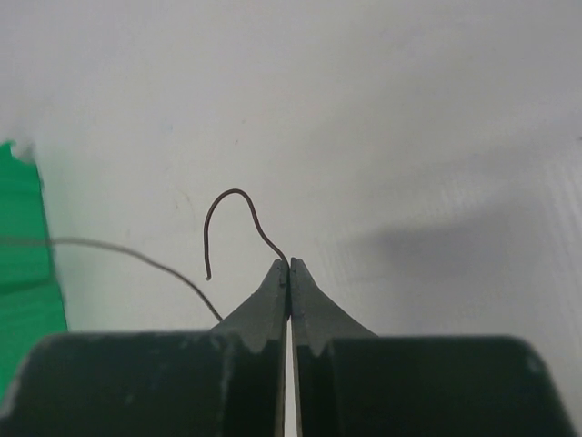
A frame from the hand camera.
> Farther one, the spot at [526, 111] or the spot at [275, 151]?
The spot at [275, 151].
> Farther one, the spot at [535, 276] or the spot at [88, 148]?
The spot at [88, 148].
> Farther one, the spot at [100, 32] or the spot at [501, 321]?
The spot at [100, 32].
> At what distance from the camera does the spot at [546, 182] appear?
17.0cm.
